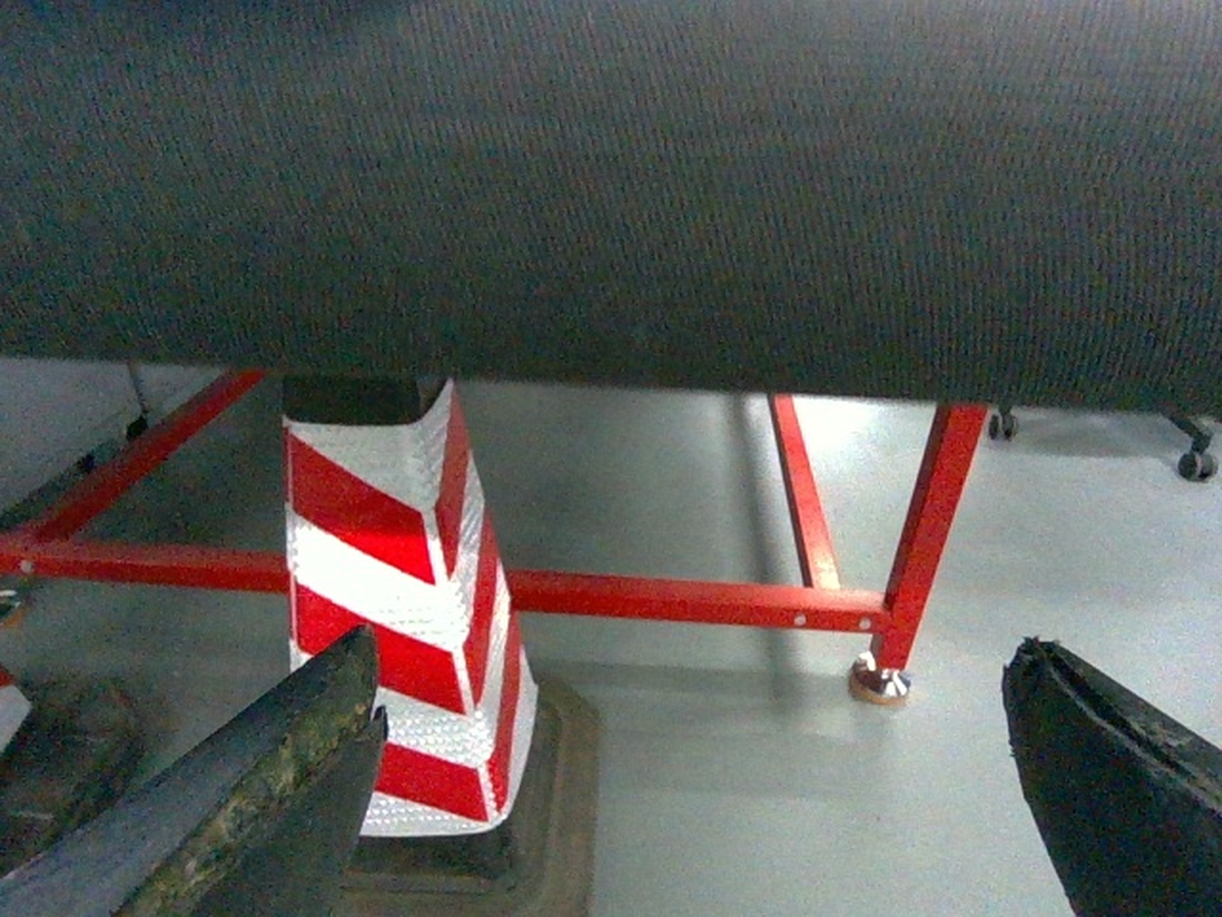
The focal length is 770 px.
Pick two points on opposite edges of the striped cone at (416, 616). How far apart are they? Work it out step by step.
True size ≈ 19.4 cm
Opposite edges: (290, 651), (506, 593)
Apparent size = √((506 − 290)² + (651 − 593)²) = 224 px
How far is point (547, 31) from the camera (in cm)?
11.9
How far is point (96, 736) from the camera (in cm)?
84.5
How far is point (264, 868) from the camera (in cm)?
6.9
